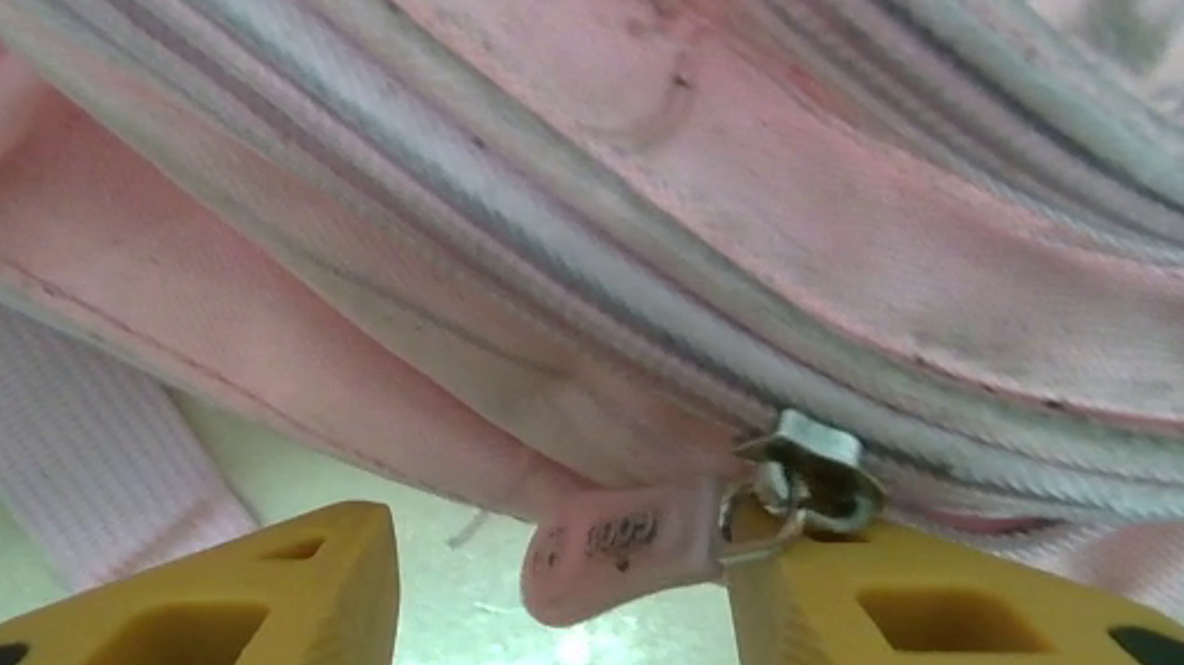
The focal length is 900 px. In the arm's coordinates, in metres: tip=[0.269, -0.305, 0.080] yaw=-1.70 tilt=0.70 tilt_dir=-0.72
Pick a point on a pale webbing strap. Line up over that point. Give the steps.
Pale webbing strap: pixel (72, 430)
Where the gripper would land: (554, 532)
Offset right in the picture ≈ -0.048 m
Offset up in the picture ≈ 0.005 m
Picture right, in the arm's axes = (cos(yaw), sin(yaw)) = (cos(-1.70), sin(-1.70)) = (-0.129, -0.992)
Picture up, in the arm's axes = (-sin(yaw), cos(yaw)) = (0.992, -0.129)
Move = offset right · picture right + offset up · picture up = -0.048 · (-0.129, -0.992) + 0.005 · (0.992, -0.129) = (0.011, 0.047) m
Goal = tip + move = (0.269, -0.305) + (0.011, 0.047) = (0.280, -0.258) m
Distance to move = √(0.011² + 0.047²) = 0.048 m
Already lined up (within 0.02 m)? 0.048 ≥ 0.02, so no
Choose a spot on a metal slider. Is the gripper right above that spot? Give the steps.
Metal slider: pixel (806, 476)
Where the gripper would land: (554, 532)
Offset right in the picture ≈ 0.014 m
Offset up in the picture ≈ 0.009 m
Picture right, in the arm's axes = (cos(yaw), sin(yaw)) = (cos(-1.70), sin(-1.70)) = (-0.129, -0.992)
Picture up, in the arm's axes = (-sin(yaw), cos(yaw)) = (0.992, -0.129)
Move = offset right · picture right + offset up · picture up = 0.014 · (-0.129, -0.992) + 0.009 · (0.992, -0.129) = (0.007, -0.015) m
Goal = tip + move = (0.269, -0.305) + (0.007, -0.015) = (0.276, -0.320) m
Distance to move = √(0.007² + (-0.015)²) = 0.017 m
Lined up (within 0.02 m)? 0.017 < 0.02, so yes
